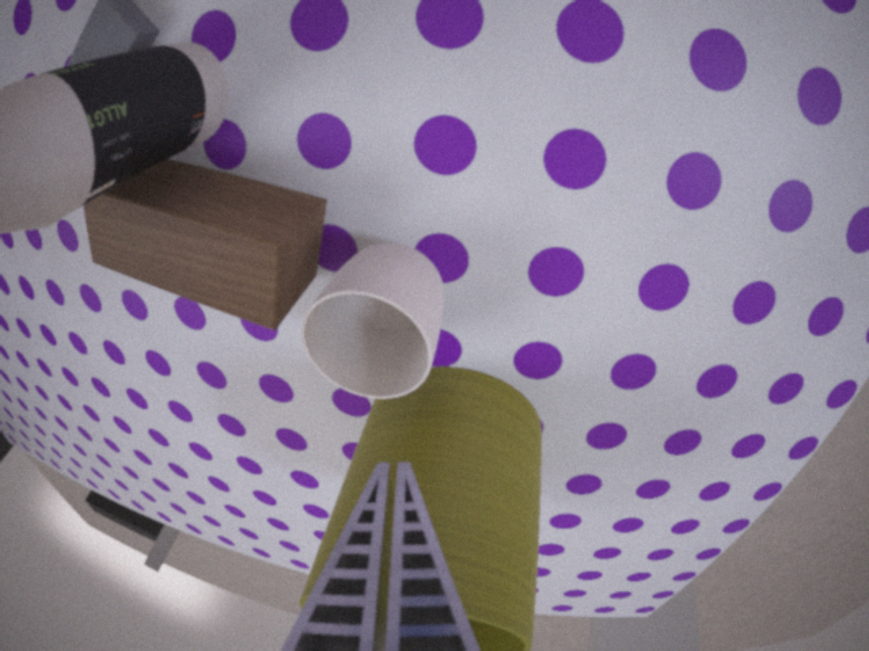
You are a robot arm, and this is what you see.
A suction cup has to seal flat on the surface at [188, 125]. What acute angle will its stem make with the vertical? 90°.
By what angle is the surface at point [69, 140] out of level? 90°.
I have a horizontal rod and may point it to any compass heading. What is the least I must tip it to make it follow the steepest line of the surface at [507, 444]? 90°.
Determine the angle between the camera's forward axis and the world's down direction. 37°.
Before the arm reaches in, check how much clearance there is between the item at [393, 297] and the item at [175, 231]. 0.4 inches.
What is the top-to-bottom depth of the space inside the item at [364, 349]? 1.5 inches.
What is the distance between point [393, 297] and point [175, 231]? 3.2 inches.
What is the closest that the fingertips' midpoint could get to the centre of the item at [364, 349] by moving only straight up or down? 1.0 inches.
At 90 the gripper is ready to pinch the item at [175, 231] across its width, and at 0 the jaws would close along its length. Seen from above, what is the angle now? 16°.
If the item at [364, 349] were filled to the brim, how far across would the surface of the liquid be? 1.8 inches.
